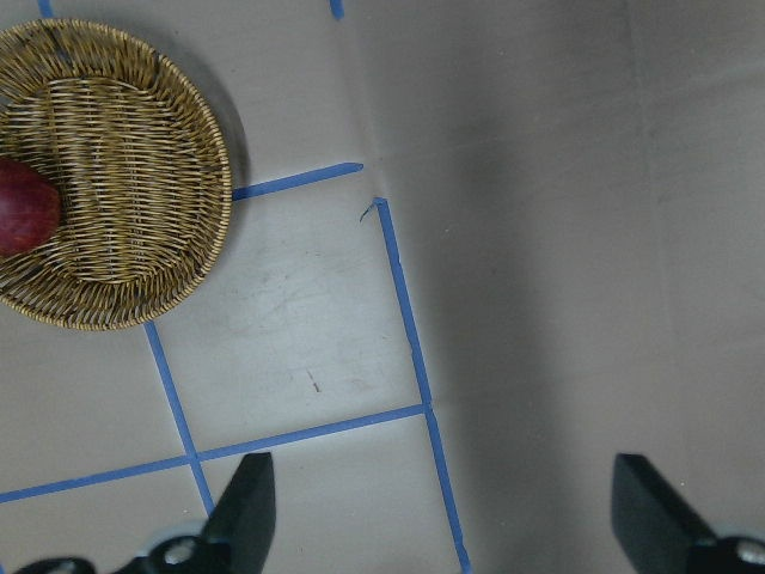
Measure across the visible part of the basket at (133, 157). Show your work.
Real size ≈ 24.1 cm
Edges: (116, 29), (116, 328)
Apparent size = 328 - 29 = 299 px
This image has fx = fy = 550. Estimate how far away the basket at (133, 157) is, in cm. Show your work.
Distance from the camera = focal length * real size / apparent size = 550 * 24.1 / 299 = 44.3 cm
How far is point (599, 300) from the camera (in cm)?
50.7
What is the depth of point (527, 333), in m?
0.514
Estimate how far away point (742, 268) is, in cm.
50.2
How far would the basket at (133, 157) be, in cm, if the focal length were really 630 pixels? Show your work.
Distance from the camera = focal length * real size / apparent size = 630 * 24.1 / 299 = 50.8 cm
